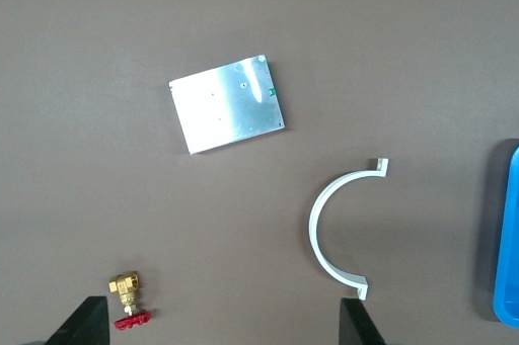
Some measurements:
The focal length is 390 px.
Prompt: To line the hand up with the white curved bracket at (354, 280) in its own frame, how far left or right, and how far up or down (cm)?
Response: right 16 centimeters and down 12 centimeters

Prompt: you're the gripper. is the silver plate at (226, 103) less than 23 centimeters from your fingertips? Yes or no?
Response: no

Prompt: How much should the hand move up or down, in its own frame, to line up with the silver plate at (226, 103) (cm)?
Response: up 12 centimeters

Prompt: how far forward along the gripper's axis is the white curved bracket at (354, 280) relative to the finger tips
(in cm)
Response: around 37 centimeters

